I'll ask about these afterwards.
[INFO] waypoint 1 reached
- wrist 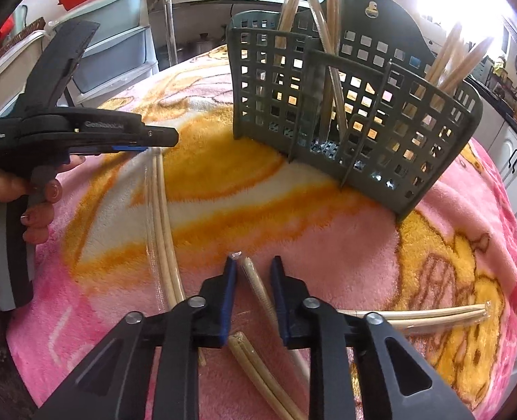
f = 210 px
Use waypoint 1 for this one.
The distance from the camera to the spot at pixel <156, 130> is 6.0 inches.
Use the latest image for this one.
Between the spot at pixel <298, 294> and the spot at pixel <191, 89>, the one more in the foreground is the spot at pixel <298, 294>.
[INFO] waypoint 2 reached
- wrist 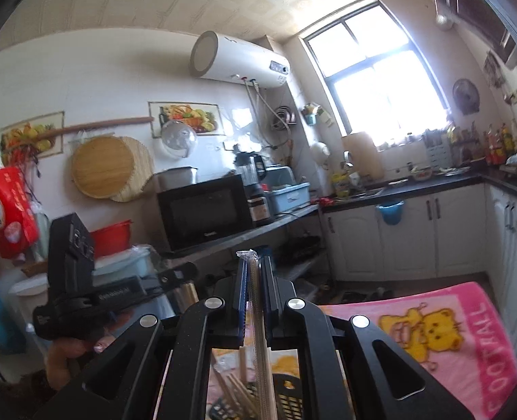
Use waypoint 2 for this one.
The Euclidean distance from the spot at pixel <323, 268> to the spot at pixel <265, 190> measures 32.9 inches.
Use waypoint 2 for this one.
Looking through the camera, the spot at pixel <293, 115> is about 70.1 inches away.
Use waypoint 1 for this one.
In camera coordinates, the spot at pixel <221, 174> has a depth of 6.5 inches.
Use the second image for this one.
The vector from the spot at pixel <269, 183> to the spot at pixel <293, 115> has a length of 29.7 inches.
